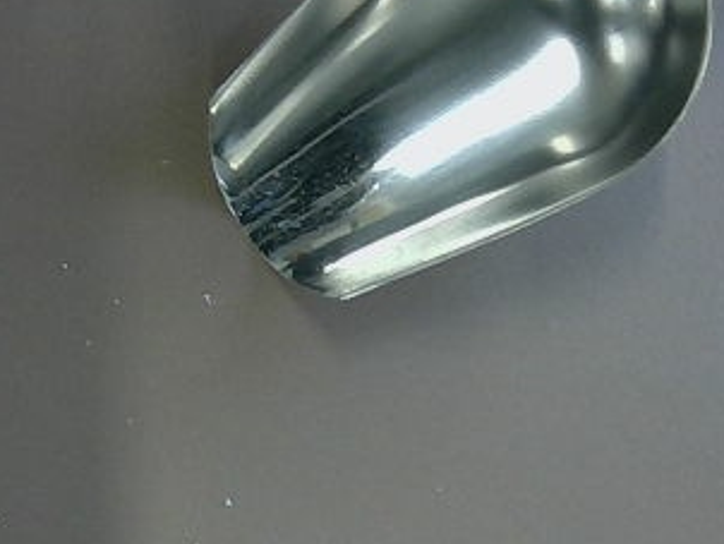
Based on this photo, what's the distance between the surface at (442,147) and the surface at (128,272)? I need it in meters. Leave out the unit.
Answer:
0.102
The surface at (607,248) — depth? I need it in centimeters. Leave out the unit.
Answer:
34.6
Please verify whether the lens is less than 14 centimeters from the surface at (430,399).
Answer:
No
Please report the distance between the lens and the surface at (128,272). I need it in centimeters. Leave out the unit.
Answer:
33.7
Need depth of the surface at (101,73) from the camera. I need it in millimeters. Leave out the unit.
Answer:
338
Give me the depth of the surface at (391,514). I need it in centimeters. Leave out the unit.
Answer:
34.0
